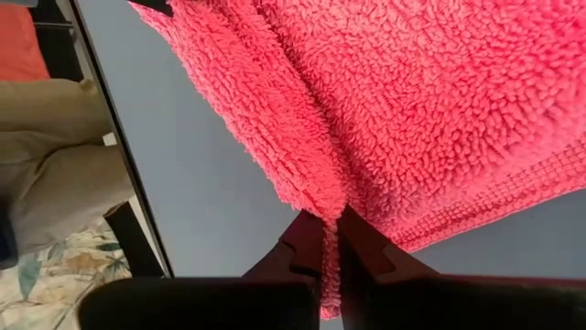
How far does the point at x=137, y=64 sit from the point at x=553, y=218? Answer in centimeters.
19.7 cm
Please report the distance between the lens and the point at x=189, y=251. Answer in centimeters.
19.7 cm
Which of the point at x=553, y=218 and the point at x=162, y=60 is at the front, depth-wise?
the point at x=553, y=218
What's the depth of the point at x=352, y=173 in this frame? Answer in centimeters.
11.5 cm
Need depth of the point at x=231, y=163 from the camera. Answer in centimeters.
15.2 cm
